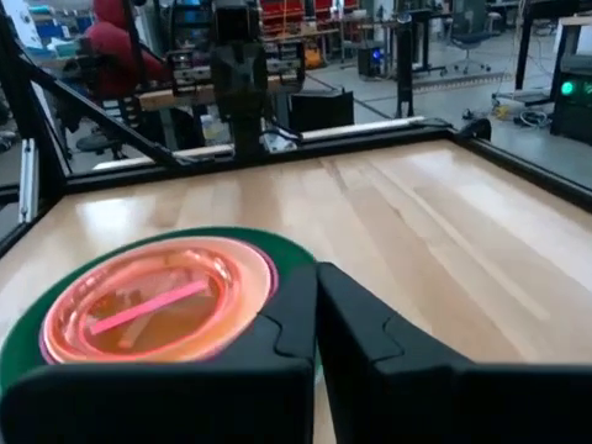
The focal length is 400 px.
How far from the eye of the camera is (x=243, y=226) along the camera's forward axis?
522 millimetres

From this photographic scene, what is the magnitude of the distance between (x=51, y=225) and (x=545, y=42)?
214.76 inches

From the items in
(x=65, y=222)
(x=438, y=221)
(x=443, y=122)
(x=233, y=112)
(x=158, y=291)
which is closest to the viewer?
(x=158, y=291)

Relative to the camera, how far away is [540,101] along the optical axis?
155.18 inches

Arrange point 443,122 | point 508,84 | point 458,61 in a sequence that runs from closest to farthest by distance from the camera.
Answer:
point 443,122
point 508,84
point 458,61

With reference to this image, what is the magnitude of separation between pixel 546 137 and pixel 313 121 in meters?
2.15

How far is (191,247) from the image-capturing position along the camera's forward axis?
0.40m

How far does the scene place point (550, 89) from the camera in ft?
12.97

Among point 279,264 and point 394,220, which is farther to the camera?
point 394,220

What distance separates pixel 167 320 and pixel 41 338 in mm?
93

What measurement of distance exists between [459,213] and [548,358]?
230 mm

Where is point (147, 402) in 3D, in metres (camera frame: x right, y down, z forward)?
(-0.013, 0.016, 0.035)

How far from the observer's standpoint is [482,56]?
17.530ft

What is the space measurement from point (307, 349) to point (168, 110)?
84.71 inches

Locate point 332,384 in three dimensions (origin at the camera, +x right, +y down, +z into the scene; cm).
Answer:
(0.8, 3.6, 8.9)

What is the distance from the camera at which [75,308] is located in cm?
32.2

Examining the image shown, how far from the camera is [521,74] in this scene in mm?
4342

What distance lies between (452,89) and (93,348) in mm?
5725

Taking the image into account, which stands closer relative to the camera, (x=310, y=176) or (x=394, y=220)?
(x=394, y=220)

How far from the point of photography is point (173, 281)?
36.1 centimetres

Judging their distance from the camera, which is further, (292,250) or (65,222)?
(65,222)

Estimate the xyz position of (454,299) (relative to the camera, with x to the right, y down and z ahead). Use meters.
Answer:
(0.136, 0.066, 0.354)

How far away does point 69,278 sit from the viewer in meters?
0.36
